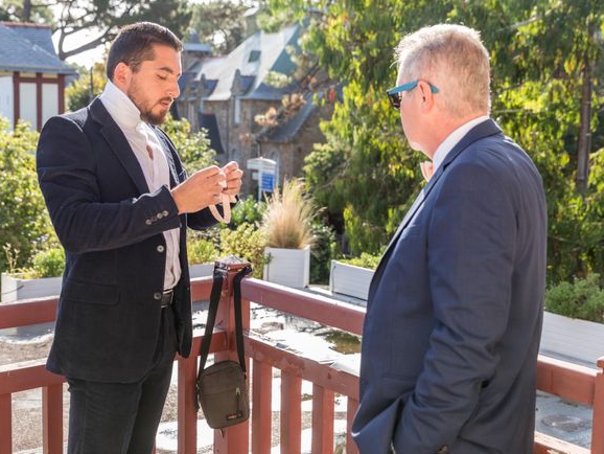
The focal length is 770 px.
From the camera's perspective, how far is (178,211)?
2385mm

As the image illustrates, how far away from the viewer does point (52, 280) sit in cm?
1010

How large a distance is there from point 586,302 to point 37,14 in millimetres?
40673

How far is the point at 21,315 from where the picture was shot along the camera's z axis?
8.46 ft

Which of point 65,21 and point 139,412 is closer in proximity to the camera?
point 139,412

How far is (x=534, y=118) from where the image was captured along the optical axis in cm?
1081

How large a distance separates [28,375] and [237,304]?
787 millimetres

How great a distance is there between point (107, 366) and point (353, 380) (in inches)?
30.6

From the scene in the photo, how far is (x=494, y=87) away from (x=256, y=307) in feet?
14.6

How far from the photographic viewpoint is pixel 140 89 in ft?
8.41

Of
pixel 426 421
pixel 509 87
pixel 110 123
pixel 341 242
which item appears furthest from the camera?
pixel 341 242

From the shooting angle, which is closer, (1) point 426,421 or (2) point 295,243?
(1) point 426,421

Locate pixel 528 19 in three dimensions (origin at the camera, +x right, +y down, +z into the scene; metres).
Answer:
(2.86, -2.62, 9.76)

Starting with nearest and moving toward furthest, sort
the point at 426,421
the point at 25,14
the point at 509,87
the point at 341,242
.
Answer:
the point at 426,421 → the point at 509,87 → the point at 341,242 → the point at 25,14

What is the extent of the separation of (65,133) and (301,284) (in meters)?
9.81

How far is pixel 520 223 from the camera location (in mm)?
1701

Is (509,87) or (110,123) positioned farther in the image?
(509,87)

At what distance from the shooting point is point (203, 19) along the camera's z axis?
50522 mm

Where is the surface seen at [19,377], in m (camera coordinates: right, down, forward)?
(-0.94, 0.50, 2.58)

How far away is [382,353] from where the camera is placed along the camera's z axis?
1797 millimetres

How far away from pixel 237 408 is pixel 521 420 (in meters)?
1.29

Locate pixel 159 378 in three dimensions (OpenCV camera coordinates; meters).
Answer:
(-0.49, 0.52, 2.68)

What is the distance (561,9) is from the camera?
9422 mm
